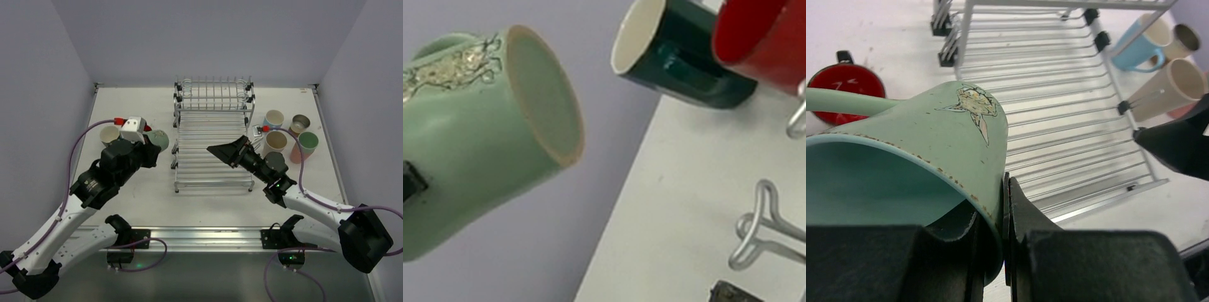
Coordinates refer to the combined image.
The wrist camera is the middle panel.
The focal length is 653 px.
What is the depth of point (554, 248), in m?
0.798
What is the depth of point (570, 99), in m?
0.299
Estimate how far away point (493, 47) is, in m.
0.285
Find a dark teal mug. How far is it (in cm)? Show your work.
Position in the image: (681, 50)
Edges: (623, 20), (755, 86)
Span in pixels = √((755 - 623)² + (86 - 20)²) = 148 px
Real span ≈ 12.8 cm
Depth = focal length × real span / span in pixels = 653 × 12.8 / 148 = 56.5 cm
